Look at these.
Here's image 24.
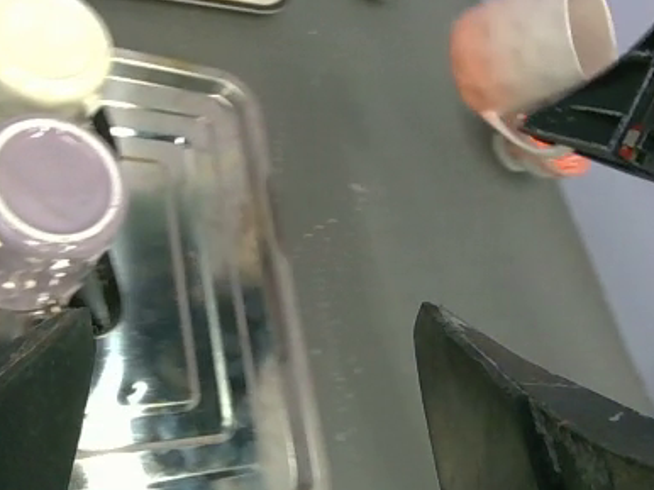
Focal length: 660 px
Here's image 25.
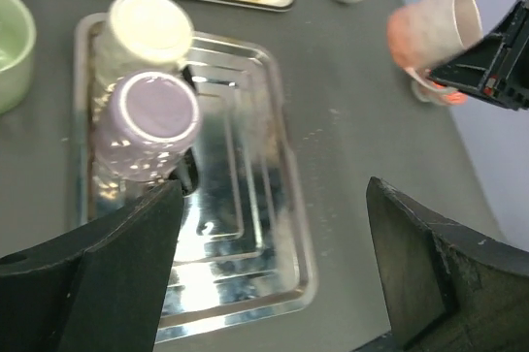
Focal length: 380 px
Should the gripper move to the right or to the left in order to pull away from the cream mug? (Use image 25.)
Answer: left
